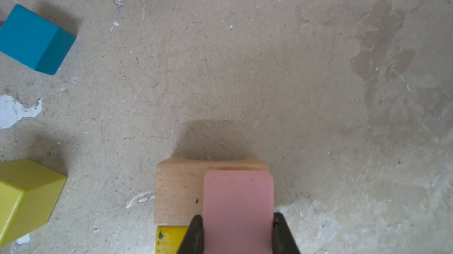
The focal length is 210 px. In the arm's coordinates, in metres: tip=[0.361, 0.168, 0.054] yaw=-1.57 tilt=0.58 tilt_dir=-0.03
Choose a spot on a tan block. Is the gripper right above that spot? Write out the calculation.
Tan block: at (177, 192)
Where the gripper would land: (230, 229)
Gap right in the picture ≈ -0.027 m
Gap up in the picture ≈ 0.012 m
Picture right, in the arm's axes = (cos(yaw), sin(yaw)) = (cos(-1.57), sin(-1.57)) = (0.001, -1.000)
Picture up, in the arm's axes = (-sin(yaw), cos(yaw)) = (1.000, 0.001)
Move = gap right × picture right + gap up × picture up = -0.027 × (0.001, -1.000) + 0.012 × (1.000, 0.001) = (0.012, 0.027) m
Goal = tip + move = (0.361, 0.168) + (0.012, 0.027) = (0.373, 0.195) m
Length of the move = √(0.012² + 0.027²) = 0.030 m
Lined up (within 0.02 m)? 0.030 ≥ 0.02, so no
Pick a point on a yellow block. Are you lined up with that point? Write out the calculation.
Yellow block: at (168, 243)
Where the gripper would land: (230, 229)
Gap right in the picture ≈ -0.032 m
Gap up in the picture ≈ -0.011 m
Picture right, in the arm's axes = (cos(yaw), sin(yaw)) = (cos(-1.57), sin(-1.57)) = (0.001, -1.000)
Picture up, in the arm's axes = (-sin(yaw), cos(yaw)) = (1.000, 0.001)
Move = gap right × picture right + gap up × picture up = -0.032 × (0.001, -1.000) + (-0.011) × (1.000, 0.001) = (-0.011, 0.032) m
Goal = tip + move = (0.361, 0.168) + (-0.011, 0.032) = (0.350, 0.200) m
Length of the move = √((-0.011)² + 0.032²) = 0.034 m
Lined up (within 0.02 m)? 0.034 ≥ 0.02, so no
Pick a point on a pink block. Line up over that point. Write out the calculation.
Pink block: at (237, 192)
Where the gripper would land: (230, 229)
Gap right in the picture ≈ 0.002 m
Gap up in the picture ≈ 0.018 m
Picture right, in the arm's axes = (cos(yaw), sin(yaw)) = (cos(-1.57), sin(-1.57)) = (0.001, -1.000)
Picture up, in the arm's axes = (-sin(yaw), cos(yaw)) = (1.000, 0.001)
Move = gap right × picture right + gap up × picture up = 0.002 × (0.001, -1.000) + 0.018 × (1.000, 0.001) = (0.018, -0.002) m
Goal = tip + move = (0.361, 0.168) + (0.018, -0.002) = (0.379, 0.166) m
Length of the move = √(0.018² + (-0.002)²) = 0.018 m
Lined up before moving (within 0.02 m)? 0.018 < 0.02, so yes
